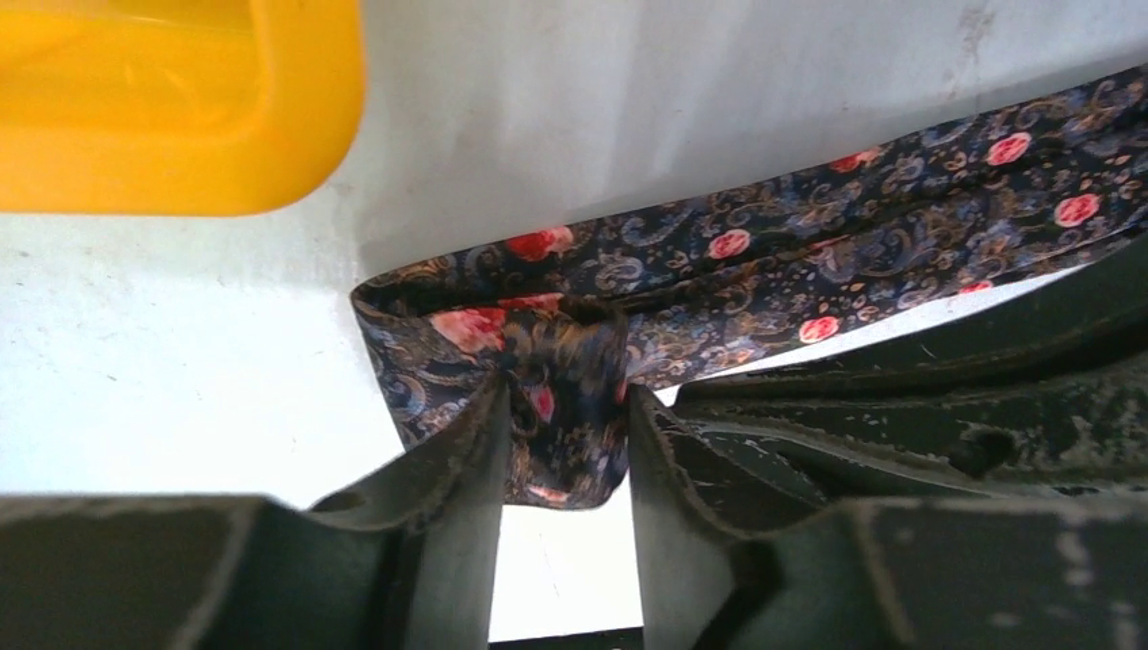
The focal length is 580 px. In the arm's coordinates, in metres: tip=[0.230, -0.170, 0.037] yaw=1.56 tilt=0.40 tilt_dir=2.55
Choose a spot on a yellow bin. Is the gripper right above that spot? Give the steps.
Yellow bin: at (180, 102)
Where the gripper would land: (568, 395)
Error right in the picture ≈ -0.056 m
Error up in the picture ≈ 0.079 m
Picture right, in the arm's axes = (cos(yaw), sin(yaw)) = (cos(1.56), sin(1.56)) = (0.011, 1.000)
Picture up, in the arm's axes = (-sin(yaw), cos(yaw)) = (-1.000, 0.011)
Move = error right · picture right + error up · picture up = -0.056 · (0.011, 1.000) + 0.079 · (-1.000, 0.011) = (-0.080, -0.055) m
Goal = tip + move = (0.230, -0.170) + (-0.080, -0.055) = (0.150, -0.225) m
Distance to move = √((-0.080)² + (-0.055)²) = 0.097 m
Lined up (within 0.02 m)? 0.097 ≥ 0.02, so no
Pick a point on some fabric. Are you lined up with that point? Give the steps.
Fabric: at (651, 297)
Where the gripper would land: (568, 395)
Error right in the picture ≈ 0.031 m
Error up in the picture ≈ 0.010 m
Picture right, in the arm's axes = (cos(yaw), sin(yaw)) = (cos(1.56), sin(1.56)) = (0.011, 1.000)
Picture up, in the arm's axes = (-sin(yaw), cos(yaw)) = (-1.000, 0.011)
Move = error right · picture right + error up · picture up = 0.031 · (0.011, 1.000) + 0.010 · (-1.000, 0.011) = (-0.010, 0.031) m
Goal = tip + move = (0.230, -0.170) + (-0.010, 0.031) = (0.220, -0.139) m
Distance to move = √((-0.010)² + 0.031²) = 0.033 m
Lined up (within 0.02 m)? 0.033 ≥ 0.02, so no
